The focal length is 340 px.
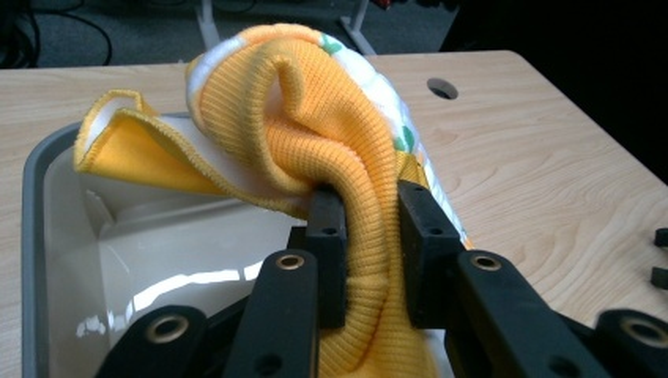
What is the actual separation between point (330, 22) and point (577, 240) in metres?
1.794

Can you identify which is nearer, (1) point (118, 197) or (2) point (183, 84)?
(1) point (118, 197)

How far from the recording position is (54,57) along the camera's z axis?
120.3 cm

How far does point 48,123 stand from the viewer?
0.953ft

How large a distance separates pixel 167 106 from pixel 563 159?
500 mm

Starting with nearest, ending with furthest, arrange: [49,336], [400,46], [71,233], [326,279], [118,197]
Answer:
1. [326,279]
2. [49,336]
3. [71,233]
4. [118,197]
5. [400,46]

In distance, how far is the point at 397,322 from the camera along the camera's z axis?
8.5 centimetres

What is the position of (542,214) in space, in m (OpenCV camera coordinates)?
(0.239, 0.029, 0.390)

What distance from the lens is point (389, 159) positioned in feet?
0.317

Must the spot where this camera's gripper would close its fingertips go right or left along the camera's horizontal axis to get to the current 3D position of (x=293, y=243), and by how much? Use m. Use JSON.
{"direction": "left", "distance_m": 0.020}

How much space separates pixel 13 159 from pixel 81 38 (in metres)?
1.365

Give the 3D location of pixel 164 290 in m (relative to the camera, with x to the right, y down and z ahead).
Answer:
(-0.118, 0.071, 0.237)

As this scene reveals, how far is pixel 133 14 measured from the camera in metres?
1.437

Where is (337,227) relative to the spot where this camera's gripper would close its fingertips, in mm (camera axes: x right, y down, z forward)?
(-9, 1, -34)

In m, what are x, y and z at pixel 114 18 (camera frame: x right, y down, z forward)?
(-0.907, -0.707, 1.397)

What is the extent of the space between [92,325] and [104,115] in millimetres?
155

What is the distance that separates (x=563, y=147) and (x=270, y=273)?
0.547 metres

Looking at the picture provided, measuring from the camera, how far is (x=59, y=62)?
1.196 m

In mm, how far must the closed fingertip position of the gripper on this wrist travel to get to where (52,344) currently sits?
149

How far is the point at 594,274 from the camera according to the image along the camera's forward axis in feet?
1.167

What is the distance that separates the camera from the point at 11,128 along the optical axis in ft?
0.914

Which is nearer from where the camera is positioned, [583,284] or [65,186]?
[65,186]

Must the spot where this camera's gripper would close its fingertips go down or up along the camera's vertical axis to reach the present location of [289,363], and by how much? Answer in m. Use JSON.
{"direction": "down", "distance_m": 0.017}

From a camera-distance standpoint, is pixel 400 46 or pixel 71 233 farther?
pixel 400 46

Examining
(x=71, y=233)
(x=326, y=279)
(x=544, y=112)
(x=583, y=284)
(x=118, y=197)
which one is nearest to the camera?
(x=326, y=279)

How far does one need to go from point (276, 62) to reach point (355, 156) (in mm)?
32

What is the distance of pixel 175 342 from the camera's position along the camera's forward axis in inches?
2.10
